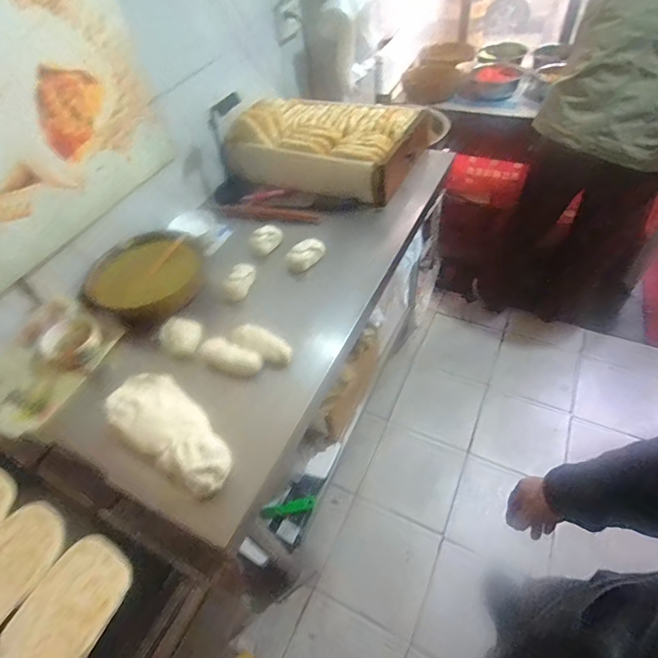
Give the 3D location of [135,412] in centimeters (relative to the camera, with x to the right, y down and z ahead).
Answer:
(-33.4, 14.5, 73.3)

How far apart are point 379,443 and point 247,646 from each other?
0.745 meters

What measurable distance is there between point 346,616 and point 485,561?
1.568ft

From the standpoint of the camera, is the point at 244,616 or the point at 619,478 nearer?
the point at 619,478

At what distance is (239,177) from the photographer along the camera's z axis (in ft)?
4.302

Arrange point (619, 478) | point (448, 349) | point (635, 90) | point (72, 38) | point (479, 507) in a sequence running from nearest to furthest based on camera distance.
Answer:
point (619, 478), point (72, 38), point (635, 90), point (479, 507), point (448, 349)

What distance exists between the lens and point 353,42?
4.860 ft

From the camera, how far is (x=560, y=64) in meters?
1.873

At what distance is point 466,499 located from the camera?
1480 millimetres

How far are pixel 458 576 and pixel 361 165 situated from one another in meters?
1.268

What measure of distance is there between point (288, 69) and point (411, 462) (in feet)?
4.890

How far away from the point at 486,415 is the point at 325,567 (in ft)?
2.754

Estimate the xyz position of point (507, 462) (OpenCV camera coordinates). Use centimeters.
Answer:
(64.7, 48.5, 154.1)

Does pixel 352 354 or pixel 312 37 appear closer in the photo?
pixel 352 354

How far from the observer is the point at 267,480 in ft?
4.027

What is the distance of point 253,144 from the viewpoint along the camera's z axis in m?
1.235

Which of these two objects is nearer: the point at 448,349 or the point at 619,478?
the point at 619,478

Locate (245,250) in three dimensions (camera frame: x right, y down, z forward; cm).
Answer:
(-21.5, -20.3, 108.9)

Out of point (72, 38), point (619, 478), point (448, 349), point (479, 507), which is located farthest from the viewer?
point (448, 349)

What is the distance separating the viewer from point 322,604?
1.260 m

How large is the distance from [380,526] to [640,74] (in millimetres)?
1559

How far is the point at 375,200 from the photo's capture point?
115.9 cm

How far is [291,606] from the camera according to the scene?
1.245 m
